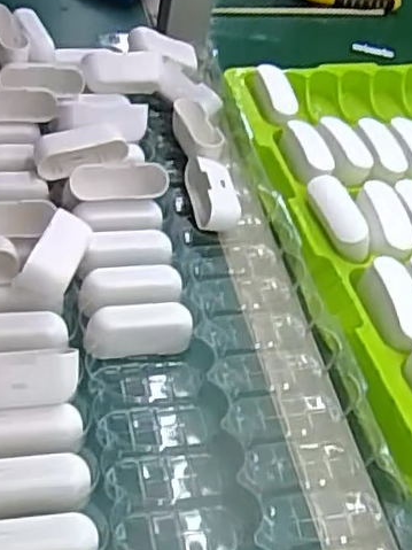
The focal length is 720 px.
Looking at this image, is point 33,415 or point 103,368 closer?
point 33,415

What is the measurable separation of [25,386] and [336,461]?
17.8cm

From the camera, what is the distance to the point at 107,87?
1.826 feet

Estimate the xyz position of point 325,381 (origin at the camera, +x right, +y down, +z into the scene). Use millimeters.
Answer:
(71, 65, 445)

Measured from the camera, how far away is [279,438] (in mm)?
413

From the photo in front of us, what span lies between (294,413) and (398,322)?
87 mm

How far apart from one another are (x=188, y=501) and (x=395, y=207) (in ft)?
0.874

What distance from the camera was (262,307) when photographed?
47.7 centimetres

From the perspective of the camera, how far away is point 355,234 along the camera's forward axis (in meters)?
0.492

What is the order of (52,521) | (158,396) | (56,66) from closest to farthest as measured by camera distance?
(52,521) < (158,396) < (56,66)

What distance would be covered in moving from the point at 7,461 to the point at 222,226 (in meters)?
0.232

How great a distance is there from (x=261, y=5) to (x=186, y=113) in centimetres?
26.8

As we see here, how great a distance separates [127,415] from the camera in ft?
1.317

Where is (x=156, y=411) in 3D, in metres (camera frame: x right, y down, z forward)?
(-0.029, 0.078, 0.410)

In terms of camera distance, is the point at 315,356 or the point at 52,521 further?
the point at 315,356

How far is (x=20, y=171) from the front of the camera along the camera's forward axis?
0.489 meters

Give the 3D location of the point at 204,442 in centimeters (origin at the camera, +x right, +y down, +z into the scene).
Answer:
(-0.1, 9.4, 40.5)

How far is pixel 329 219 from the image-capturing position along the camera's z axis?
1.651 ft

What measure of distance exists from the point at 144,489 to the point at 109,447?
29 mm

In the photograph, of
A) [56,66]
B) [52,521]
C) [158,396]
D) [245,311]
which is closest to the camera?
[52,521]

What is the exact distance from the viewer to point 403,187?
0.543 m

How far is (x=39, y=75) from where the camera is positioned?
1.762ft

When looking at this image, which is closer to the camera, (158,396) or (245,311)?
(158,396)
